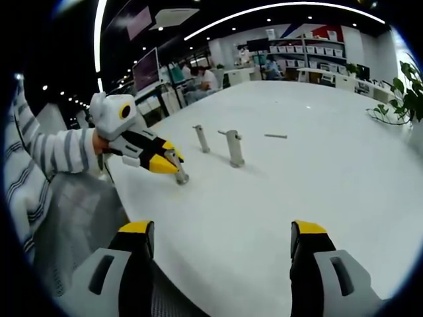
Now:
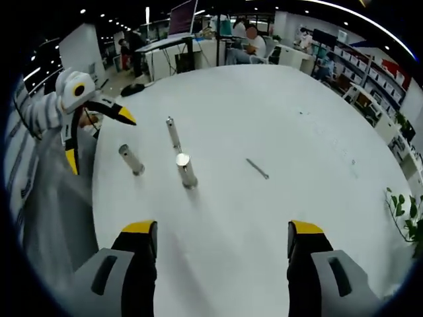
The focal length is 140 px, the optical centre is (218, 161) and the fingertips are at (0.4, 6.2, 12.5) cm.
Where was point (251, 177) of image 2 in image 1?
[276, 143]
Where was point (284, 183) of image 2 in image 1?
[299, 136]
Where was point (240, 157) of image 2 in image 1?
[260, 135]
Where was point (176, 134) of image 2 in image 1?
[204, 139]
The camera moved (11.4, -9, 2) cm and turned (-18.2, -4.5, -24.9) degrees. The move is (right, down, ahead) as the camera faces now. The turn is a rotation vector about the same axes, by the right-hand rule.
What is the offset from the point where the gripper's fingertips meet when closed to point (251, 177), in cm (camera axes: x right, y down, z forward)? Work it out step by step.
Same point in image 1: (276, 143)
Lens distortion: too large to triangulate
Depth ≈ 23.2 cm
Right of the camera = (x - centre x) · depth / focal length = (251 - 218) · 23.2 / 140 = 5.5 cm
Down from the camera = (y - centre y) · depth / focal length = (177 - 161) · 23.2 / 140 = 2.7 cm
Offset = (right, down, depth) - fingertips = (5.5, 2.7, 23.2) - (0.4, 6.2, 12.5) = (5.1, -3.5, 10.7) cm
Is that point where the fingertips would close? no
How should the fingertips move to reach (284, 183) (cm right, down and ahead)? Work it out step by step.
Same point in image 1: (299, 136)
Lens distortion: large, but it mostly cancels out here
Corrected for the turn = (299, 136) rotated by (18.2, 4.5, 24.9) degrees = (334, 131)
Shift in y = 131 - 183 = -52 px
Pixels from centre = 131 - 161 = -30 px
Depth = (focal length · move down - pixels from centre · move ahead) / shift = (140 · (-9) - (-30) · 2) / (-52) = (-1260 - (-60)) / (-52) = -1200 / (-52) = 23.1 cm
Right of the camera ≈ 12.0 cm
Down from the camera ≈ 4.1 cm
Offset = (right, down, depth) - fingertips = (12.0, 4.1, 23.1) - (0.4, 6.2, 12.5) = (11.6, -2.1, 10.6) cm
Is that point where the fingertips would close? no
